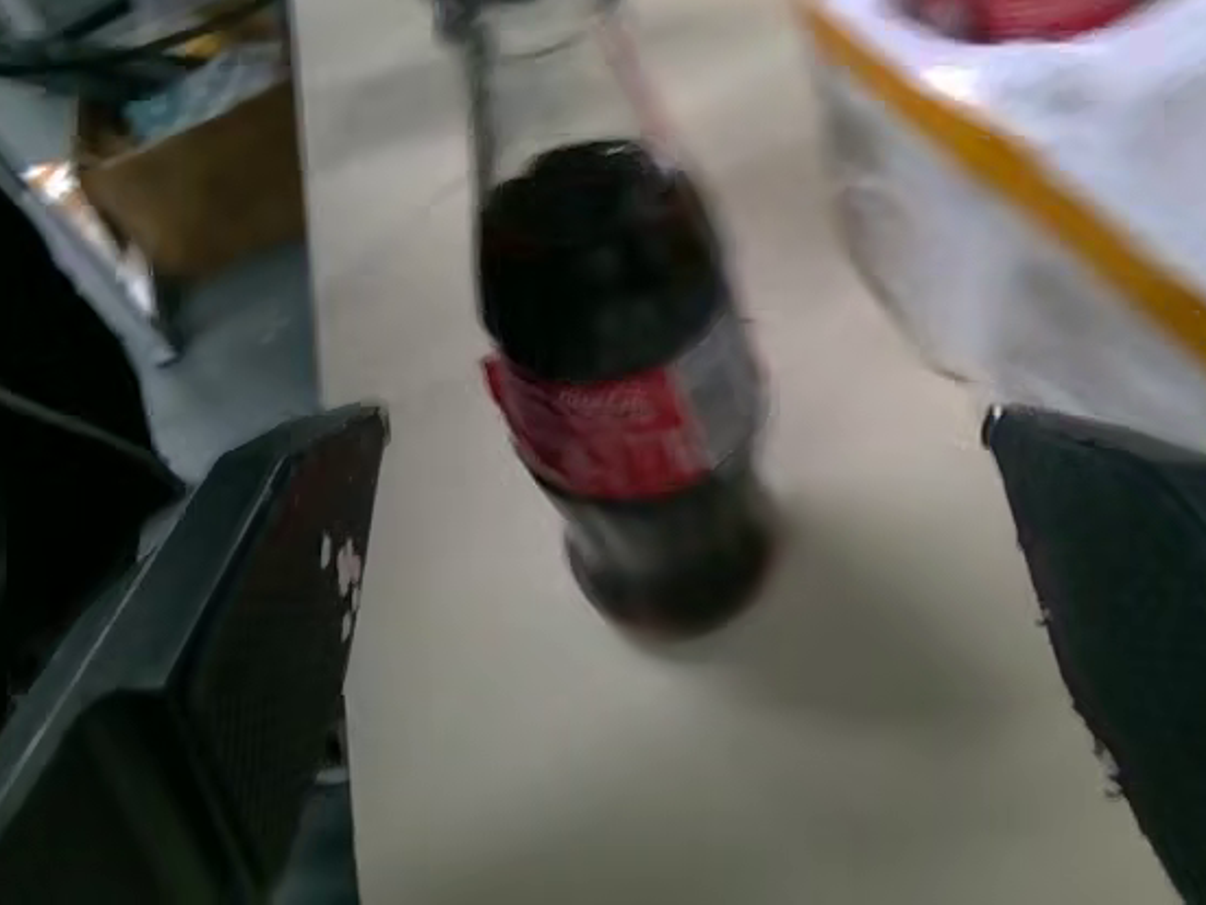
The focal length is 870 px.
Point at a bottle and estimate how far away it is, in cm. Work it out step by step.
Location: (621, 370)
Edges: (478, 290), (711, 222)
Apparent span = √((711 - 478)² + (290 - 222)²) = 243 px
Actual span ≈ 4.4 cm
Distance = focal length · actual span / apparent span = 870 · 4.4 / 243 = 15.8 cm
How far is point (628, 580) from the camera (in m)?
0.218
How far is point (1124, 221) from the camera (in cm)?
16.1
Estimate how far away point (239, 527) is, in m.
0.067
